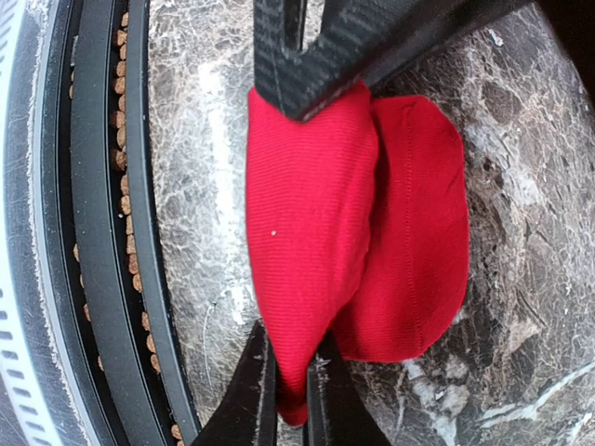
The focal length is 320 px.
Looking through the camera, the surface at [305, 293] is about 0.068 metres away.
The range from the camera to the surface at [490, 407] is 0.093 metres.
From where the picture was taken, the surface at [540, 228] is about 0.091 metres away.
